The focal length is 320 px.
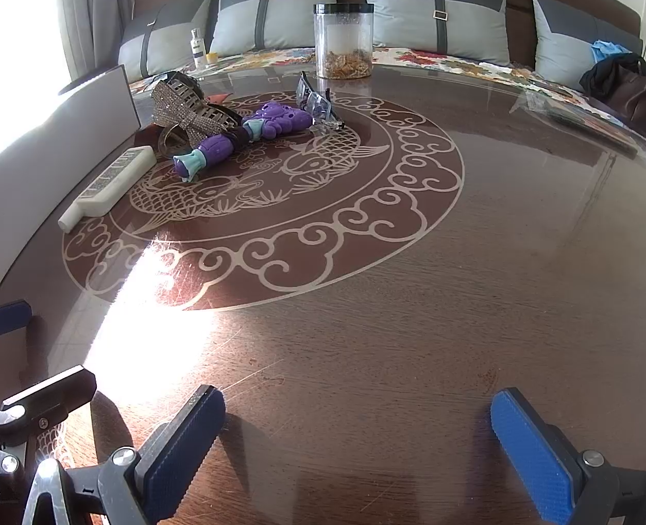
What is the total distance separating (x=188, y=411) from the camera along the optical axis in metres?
0.087

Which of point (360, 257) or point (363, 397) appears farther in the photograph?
point (360, 257)

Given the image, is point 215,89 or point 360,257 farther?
point 215,89

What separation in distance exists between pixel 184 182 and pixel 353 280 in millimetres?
163

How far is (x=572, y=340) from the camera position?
0.112 metres

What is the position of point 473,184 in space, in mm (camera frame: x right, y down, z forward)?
(101, -56, 197)

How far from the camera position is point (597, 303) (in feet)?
0.405

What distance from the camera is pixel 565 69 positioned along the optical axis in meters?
0.762

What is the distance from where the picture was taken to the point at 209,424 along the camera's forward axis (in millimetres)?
94

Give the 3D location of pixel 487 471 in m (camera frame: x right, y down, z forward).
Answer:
(0.057, 0.073, 0.083)

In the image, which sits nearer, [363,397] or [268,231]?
[363,397]

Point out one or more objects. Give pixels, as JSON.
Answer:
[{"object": "dark bag", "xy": [628, 86]}]

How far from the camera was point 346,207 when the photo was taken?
184 mm

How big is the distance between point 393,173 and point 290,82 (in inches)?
11.56

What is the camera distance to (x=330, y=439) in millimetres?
99

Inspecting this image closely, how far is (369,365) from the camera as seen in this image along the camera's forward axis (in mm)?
118

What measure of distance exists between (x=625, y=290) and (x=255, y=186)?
25.1 centimetres

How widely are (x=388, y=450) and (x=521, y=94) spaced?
0.536 meters
